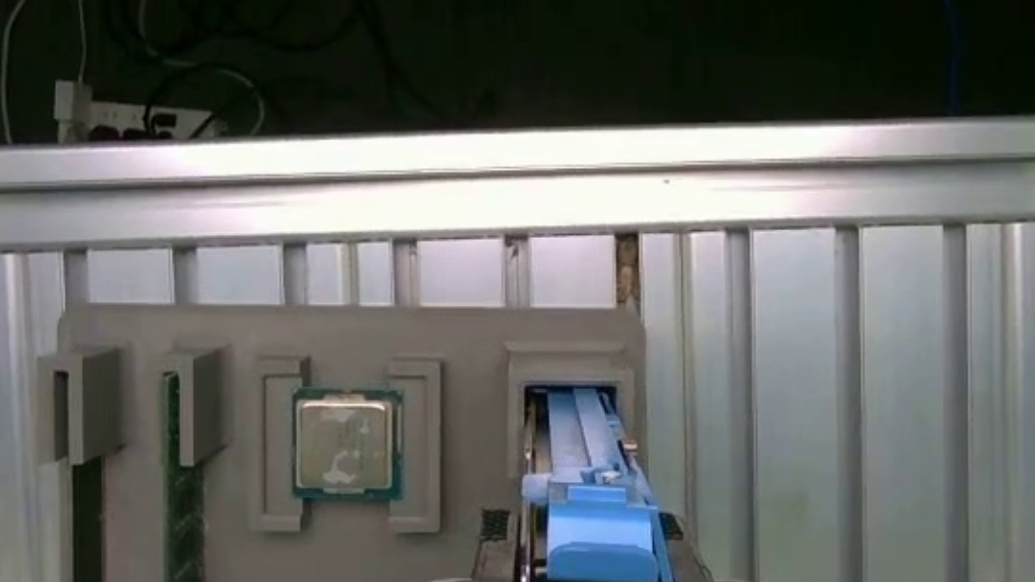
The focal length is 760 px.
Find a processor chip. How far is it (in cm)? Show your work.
Pixel: (347, 431)
Edges: (346, 391), (346, 498)
Apparent span = 498 - 391 = 107 px
Real span ≈ 3.6 cm
Distance from the camera = focal length * real span / apparent span = 760 * 3.6 / 107 = 25.6 cm
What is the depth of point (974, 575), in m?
0.275
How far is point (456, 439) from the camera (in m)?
0.262
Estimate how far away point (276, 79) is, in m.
1.067
